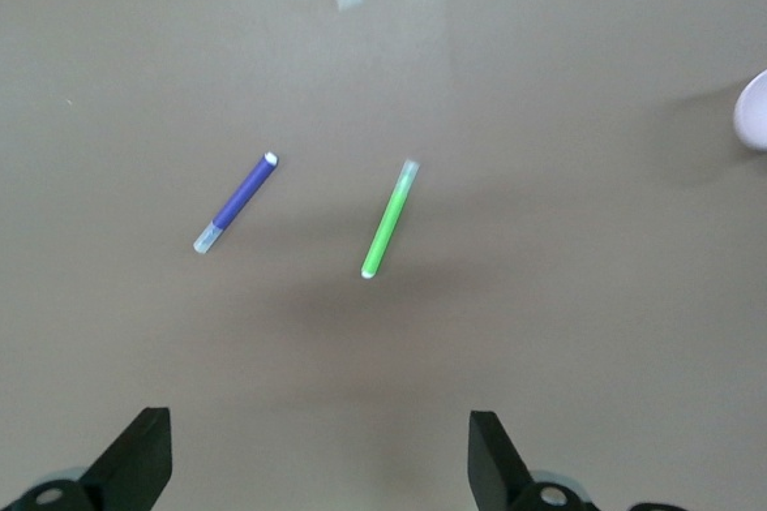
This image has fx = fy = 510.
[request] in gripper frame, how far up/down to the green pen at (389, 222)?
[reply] up 4 cm
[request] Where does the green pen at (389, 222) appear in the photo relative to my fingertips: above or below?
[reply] above
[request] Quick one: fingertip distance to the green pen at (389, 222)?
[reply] 38 cm
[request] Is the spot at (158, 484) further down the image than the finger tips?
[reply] yes
